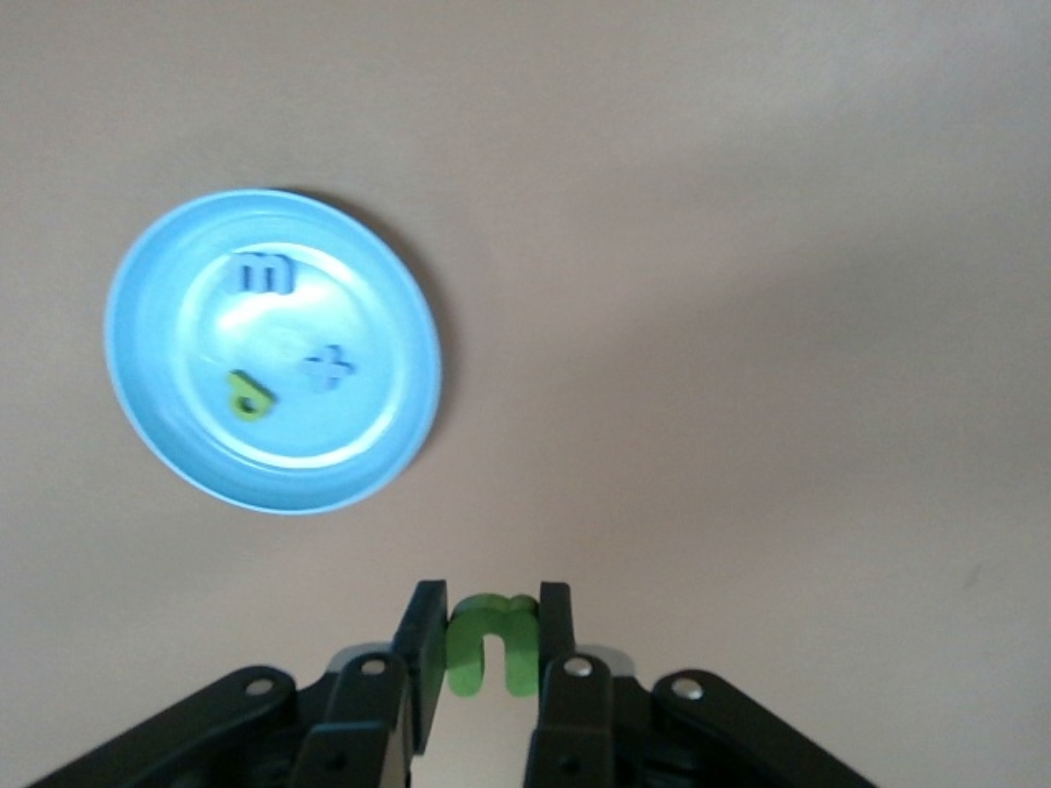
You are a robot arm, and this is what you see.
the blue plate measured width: 200 mm
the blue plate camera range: 402 mm
